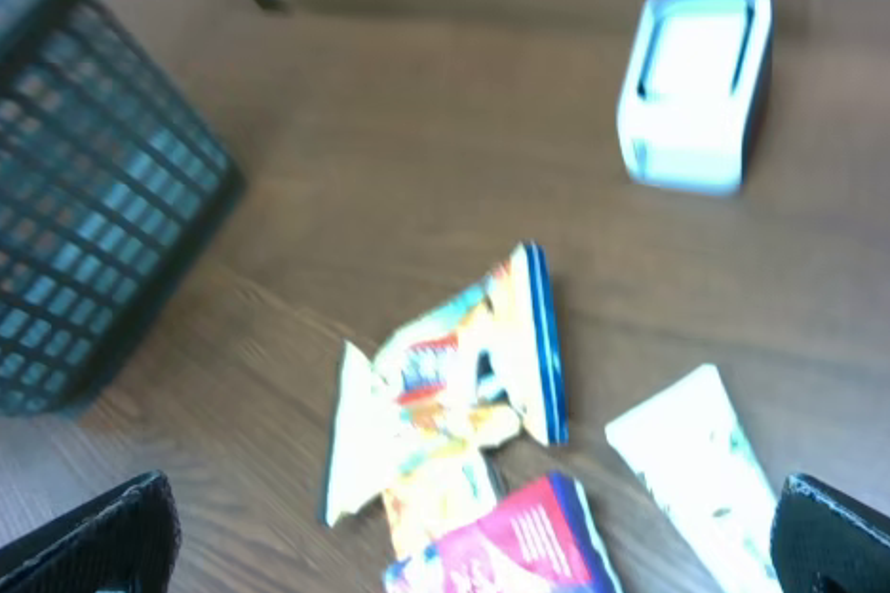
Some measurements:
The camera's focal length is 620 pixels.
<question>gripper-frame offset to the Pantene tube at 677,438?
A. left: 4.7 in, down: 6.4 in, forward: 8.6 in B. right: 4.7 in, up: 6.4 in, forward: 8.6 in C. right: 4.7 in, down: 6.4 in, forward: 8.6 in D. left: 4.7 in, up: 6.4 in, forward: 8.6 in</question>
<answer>C. right: 4.7 in, down: 6.4 in, forward: 8.6 in</answer>
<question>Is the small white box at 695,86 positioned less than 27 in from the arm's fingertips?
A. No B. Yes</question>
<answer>B. Yes</answer>
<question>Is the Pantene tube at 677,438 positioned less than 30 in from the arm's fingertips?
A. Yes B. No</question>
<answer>A. Yes</answer>
